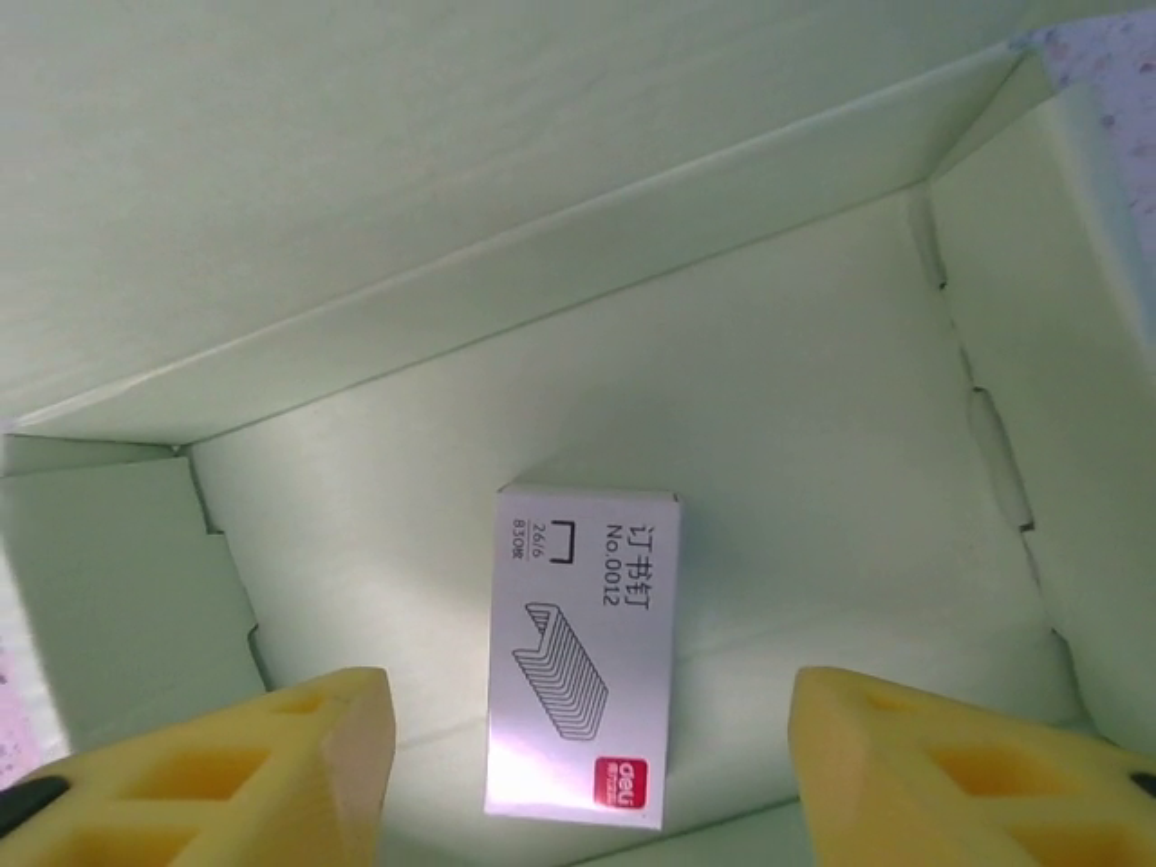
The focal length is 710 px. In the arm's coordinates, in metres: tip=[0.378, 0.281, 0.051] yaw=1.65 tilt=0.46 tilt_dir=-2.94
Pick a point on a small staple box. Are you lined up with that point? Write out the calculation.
Small staple box: pixel (582, 654)
Where the gripper would land: (598, 655)
Error right in the picture ≈ -0.003 m
Error up in the picture ≈ 0.000 m
Picture right, in the arm's axes = (cos(yaw), sin(yaw)) = (cos(1.65), sin(1.65)) = (-0.079, 0.997)
Picture up, in the arm's axes = (-sin(yaw), cos(yaw)) = (-0.997, -0.079)
Move = error right · picture right + error up · picture up = -0.003 · (-0.079, 0.997) + 0.000 · (-0.997, -0.079) = (0.000, -0.003) m
Goal = tip + move = (0.378, 0.281) + (0.000, -0.003) = (0.378, 0.278) m
Length of the move = √(0.000² + (-0.003)²) = 0.003 m
Lined up (within 0.02 m)? 0.003 < 0.02, so yes
